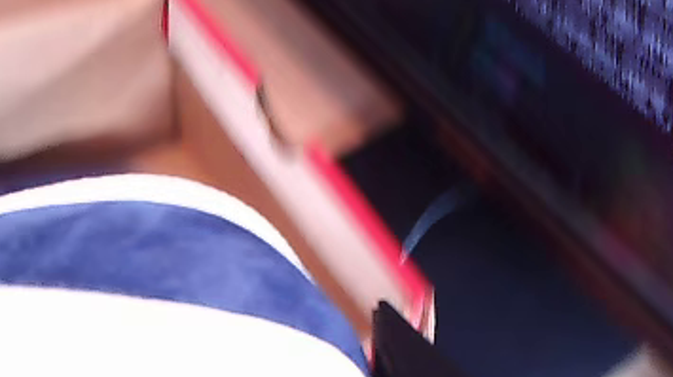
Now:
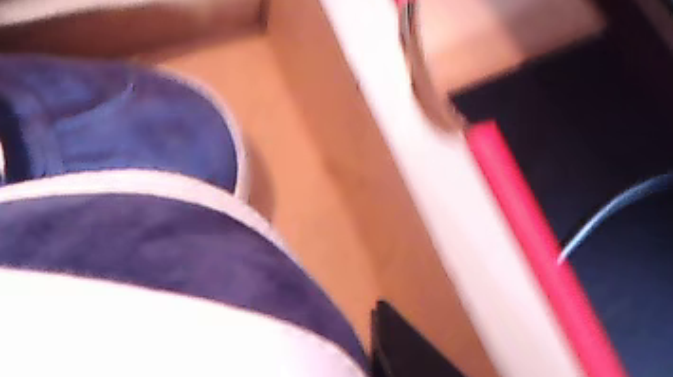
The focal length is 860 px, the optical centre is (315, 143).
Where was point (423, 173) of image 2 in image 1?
[287, 194]
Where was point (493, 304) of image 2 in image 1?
[333, 254]
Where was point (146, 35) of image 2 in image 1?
[99, 153]
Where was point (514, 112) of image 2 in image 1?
[361, 173]
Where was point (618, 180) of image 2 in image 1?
[438, 206]
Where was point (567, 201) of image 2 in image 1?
[405, 224]
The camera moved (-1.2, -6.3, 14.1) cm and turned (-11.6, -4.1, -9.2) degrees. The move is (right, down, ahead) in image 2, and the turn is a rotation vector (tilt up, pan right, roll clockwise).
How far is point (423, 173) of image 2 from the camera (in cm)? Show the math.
Same point in image 1: (287, 194)
Lens distortion: small
Without the rotation = (287, 194) rotated by (11.6, 4.1, 9.2) degrees = (355, 19)
Shift in y = 19 - 173 = -154 px
Pixels from centre = 19 - 143 = -124 px
Depth = (focal length * move down - pixels from centre * move ahead) / shift = (860 * (-6.3) - (-124) * 14.1) / (-154) = (-5418 - (-1748.4)) / (-154) = -3669.6 / (-154) = 23.8 cm
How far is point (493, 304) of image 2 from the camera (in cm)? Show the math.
Same point in image 1: (333, 254)
Lens distortion: small
Without the rotation = (333, 254) rotated by (11.6, 4.1, 9.2) degrees = (390, 86)
Shift in y = 86 - 304 = -218 px
Pixels from centre = 86 - 143 = -57 px
Depth = (focal length * move down - pixels from centre * move ahead) / shift = (860 * (-6.3) - (-57) * 14.1) / (-218) = (-5418 - (-803.7)) / (-218) = -4614.3 / (-218) = 21.2 cm
